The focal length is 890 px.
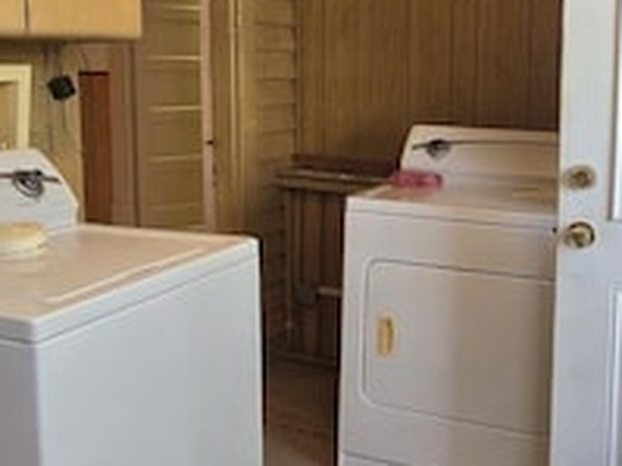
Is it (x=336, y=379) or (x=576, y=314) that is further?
(x=336, y=379)

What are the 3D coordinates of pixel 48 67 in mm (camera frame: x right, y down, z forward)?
(-709, -450, 2383)

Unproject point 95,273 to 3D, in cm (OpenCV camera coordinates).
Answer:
(-39, 7, 160)

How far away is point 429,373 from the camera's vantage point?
2588 mm

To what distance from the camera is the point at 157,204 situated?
4.21 m

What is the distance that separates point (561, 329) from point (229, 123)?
158 centimetres

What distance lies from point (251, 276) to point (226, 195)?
1.44 metres

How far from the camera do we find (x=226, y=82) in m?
3.23

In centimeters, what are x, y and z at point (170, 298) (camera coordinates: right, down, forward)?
(-26, 12, 164)

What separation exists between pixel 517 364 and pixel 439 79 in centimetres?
132

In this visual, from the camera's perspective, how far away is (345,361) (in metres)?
2.72

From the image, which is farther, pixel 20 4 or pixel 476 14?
pixel 476 14

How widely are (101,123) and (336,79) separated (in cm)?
128

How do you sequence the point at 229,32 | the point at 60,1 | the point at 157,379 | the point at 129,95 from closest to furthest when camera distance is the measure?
the point at 157,379 < the point at 60,1 < the point at 229,32 < the point at 129,95

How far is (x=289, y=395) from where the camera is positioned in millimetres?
3421

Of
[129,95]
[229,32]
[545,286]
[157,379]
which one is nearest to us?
[157,379]

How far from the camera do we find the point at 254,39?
10.9ft

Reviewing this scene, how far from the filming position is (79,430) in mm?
1435

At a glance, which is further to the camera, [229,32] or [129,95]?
[129,95]

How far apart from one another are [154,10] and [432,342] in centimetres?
238

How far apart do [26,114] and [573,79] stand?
4.45 feet

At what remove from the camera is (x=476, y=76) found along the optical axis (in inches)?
130

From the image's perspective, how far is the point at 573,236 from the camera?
2.05 m
